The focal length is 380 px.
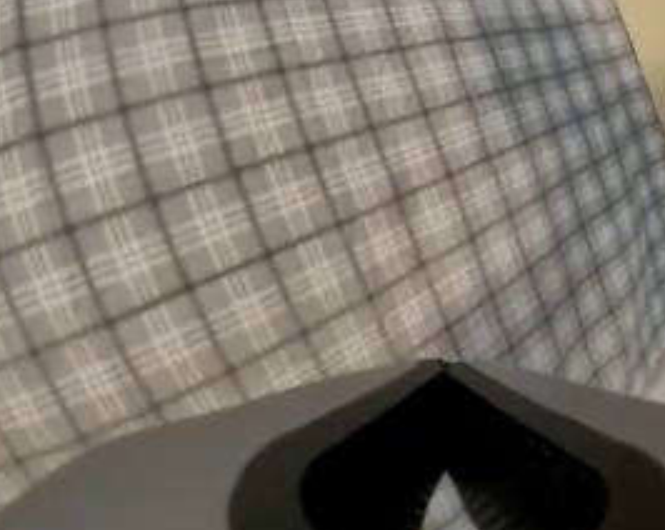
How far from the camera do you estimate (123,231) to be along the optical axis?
30.7 centimetres

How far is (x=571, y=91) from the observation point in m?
0.461

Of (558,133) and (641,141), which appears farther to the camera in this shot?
(641,141)

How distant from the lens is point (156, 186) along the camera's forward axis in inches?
12.25

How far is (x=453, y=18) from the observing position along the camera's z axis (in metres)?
0.384

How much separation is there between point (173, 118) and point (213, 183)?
0.066 meters

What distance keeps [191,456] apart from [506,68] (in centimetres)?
51.8

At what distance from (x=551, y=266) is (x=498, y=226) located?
0.378 feet

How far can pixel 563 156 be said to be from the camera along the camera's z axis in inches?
18.22

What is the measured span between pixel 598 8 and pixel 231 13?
2.164ft

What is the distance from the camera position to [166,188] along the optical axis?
31.4 centimetres

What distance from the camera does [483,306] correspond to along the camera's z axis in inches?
17.01

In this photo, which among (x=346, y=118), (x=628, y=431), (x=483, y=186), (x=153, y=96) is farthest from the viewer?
(x=483, y=186)

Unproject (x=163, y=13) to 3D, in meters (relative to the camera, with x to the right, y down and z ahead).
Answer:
(-0.164, -0.215, 0.290)

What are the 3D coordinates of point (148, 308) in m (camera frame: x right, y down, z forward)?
(-0.154, 0.040, 0.320)

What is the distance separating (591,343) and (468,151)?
0.374 m

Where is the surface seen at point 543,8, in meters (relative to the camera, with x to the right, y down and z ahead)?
(0.316, -0.393, 0.432)

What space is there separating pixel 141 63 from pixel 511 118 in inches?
16.75

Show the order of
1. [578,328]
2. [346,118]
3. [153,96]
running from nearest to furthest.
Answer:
[153,96], [346,118], [578,328]

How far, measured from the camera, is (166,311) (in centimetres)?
32.4

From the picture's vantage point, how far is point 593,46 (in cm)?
47.6

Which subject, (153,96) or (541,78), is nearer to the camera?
(153,96)

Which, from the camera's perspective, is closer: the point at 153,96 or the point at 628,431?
the point at 628,431
